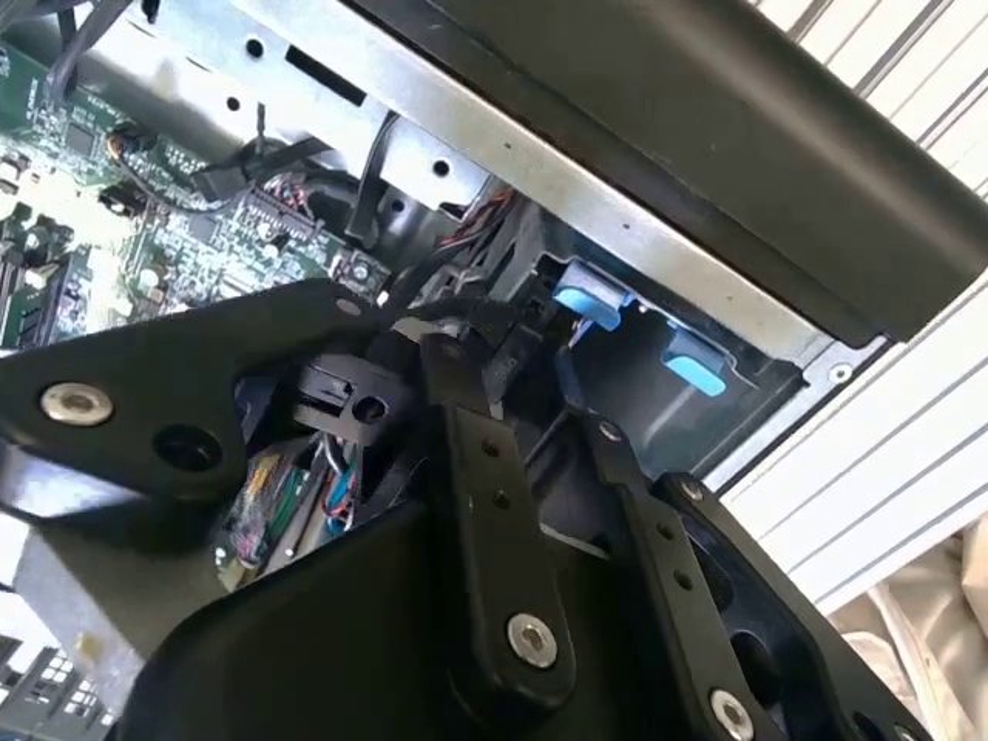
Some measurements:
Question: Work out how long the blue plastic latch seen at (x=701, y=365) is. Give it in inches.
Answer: 0.6

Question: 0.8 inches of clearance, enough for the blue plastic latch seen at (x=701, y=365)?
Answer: yes

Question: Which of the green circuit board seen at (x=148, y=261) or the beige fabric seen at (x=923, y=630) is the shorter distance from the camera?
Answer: green circuit board

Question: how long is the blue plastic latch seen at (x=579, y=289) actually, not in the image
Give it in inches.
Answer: 0.6

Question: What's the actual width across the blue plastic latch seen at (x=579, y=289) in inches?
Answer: 0.4

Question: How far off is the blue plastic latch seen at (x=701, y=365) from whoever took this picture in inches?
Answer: 5.7

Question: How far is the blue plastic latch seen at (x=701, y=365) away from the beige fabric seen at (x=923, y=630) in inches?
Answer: 27.3

